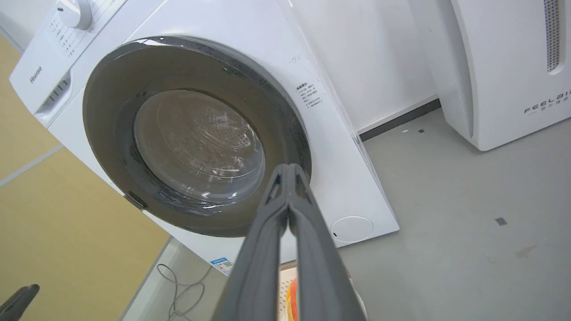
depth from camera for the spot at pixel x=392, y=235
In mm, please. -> 615 mm.
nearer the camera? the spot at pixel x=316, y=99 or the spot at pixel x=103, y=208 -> The spot at pixel x=316, y=99.
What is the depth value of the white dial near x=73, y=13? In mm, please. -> 361 mm.
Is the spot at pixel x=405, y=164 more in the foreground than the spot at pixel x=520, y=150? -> No.
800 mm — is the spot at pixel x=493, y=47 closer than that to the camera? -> Yes.
